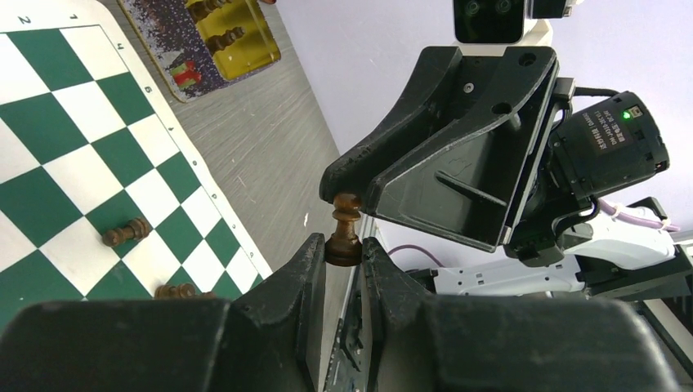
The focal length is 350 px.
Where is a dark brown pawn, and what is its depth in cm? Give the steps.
Location: (342, 247)
Opposite edges: (343, 193), (343, 265)
Size in the image = 265 − 193 = 72 px
Real size ≈ 2.7 cm
Depth = focal length × real size / size in the image = 350 × 2.7 / 72 = 13.1 cm
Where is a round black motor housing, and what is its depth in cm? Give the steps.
Location: (607, 147)
Opposite edges: (586, 108), (621, 188)
Size in the image = √((621 − 586)² + (188 − 108)²) = 87 px
Real size ≈ 5.6 cm
Depth = focal length × real size / size in the image = 350 × 5.6 / 87 = 22.5 cm
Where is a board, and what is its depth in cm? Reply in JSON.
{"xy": [102, 162], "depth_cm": 24.5}
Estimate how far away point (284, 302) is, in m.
0.075
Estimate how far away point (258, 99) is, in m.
0.491
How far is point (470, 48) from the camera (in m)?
0.215
